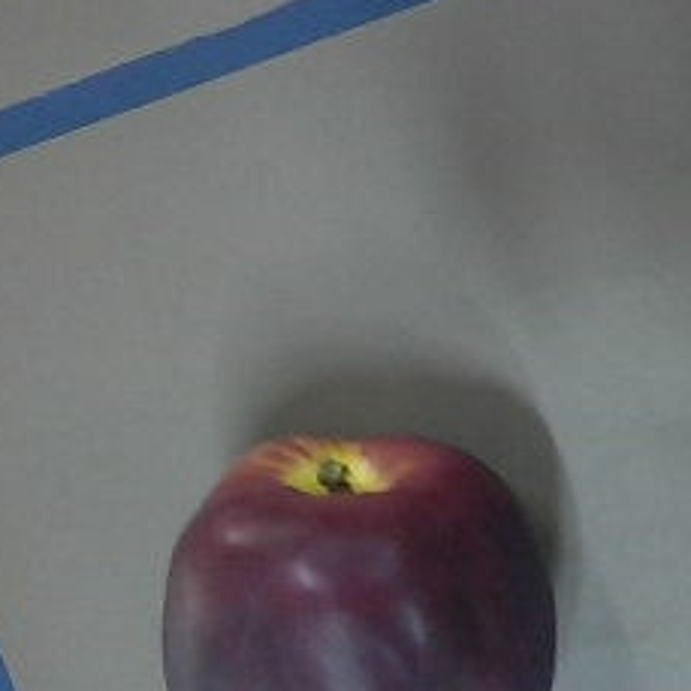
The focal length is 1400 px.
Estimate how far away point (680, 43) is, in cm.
28.4
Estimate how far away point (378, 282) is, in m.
0.30
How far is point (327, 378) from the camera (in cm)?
30.7
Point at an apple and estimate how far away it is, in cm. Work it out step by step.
Position in the image: (360, 617)
Opposite edges: (167, 668), (553, 668)
Apparent size = 553 - 167 = 386 px
Real size ≈ 7.4 cm
Depth = focal length * real size / apparent size = 1400 * 7.4 / 386 = 26.8 cm
